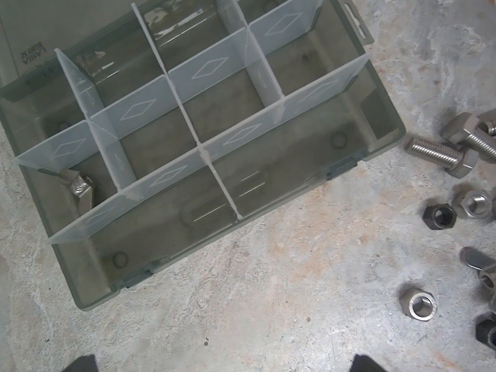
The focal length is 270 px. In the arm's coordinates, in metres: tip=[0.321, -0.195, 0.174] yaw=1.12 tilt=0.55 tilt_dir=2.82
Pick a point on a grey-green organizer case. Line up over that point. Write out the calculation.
Grey-green organizer case: pixel (213, 104)
Going straight down, the gripper lands at: (235, 285)
Error right in the image ≈ -0.020 m
Error up in the image ≈ 0.165 m
Image right, in the arm's axes = (cos(yaw), sin(yaw)) = (cos(1.12), sin(1.12)) = (0.436, 0.900)
Image up, in the arm's axes = (-sin(yaw), cos(yaw)) = (-0.900, 0.436)
Move = error right · image right + error up · image up = -0.020 · (0.436, 0.900) + 0.165 · (-0.900, 0.436) = (-0.157, 0.054) m
New position = tip + move = (0.321, -0.195) + (-0.157, 0.054) = (0.164, -0.141) m
Distance to move = √((-0.157)² + 0.054²) = 0.166 m
Already lined up (within 0.02 m)? 0.166 ≥ 0.02, so no
